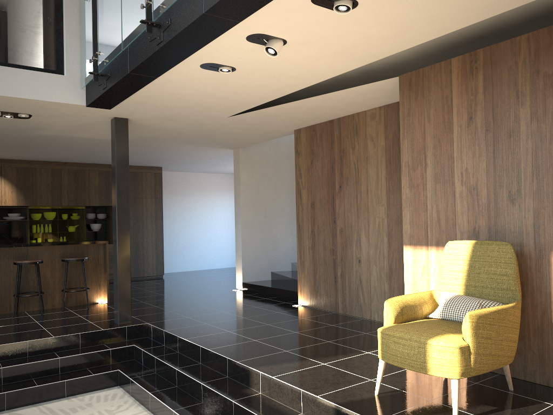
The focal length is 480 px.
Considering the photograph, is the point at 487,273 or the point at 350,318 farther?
the point at 350,318

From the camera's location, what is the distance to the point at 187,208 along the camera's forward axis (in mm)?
13047

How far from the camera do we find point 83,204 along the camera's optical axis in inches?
419

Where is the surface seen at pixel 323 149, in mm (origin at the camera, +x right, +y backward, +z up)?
(675, -6840, 915)

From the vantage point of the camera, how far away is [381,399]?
342 cm

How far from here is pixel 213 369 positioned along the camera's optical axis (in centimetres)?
479

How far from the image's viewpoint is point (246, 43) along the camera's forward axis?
149 inches

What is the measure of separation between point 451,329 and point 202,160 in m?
8.15

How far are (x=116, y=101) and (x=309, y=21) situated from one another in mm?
2841

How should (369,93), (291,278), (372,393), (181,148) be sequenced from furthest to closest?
(181,148) > (291,278) > (369,93) > (372,393)

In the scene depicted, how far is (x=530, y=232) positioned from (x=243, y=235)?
19.6 ft

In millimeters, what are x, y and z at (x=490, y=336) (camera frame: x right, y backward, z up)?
(1407, -3147, -807)

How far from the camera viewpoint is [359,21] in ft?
11.2

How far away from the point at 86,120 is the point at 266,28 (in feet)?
12.4

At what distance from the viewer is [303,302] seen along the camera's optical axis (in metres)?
7.24

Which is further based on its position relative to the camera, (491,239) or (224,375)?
(224,375)

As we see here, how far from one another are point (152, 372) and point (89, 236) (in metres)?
6.95

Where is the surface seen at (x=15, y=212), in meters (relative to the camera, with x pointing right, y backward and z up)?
(-5.75, -10.55, 0.04)

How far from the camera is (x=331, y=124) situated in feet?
22.0

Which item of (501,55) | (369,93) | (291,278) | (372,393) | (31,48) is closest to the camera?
(372,393)

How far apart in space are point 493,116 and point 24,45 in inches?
958

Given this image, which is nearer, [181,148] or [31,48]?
[181,148]

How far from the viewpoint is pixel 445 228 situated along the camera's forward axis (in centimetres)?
430
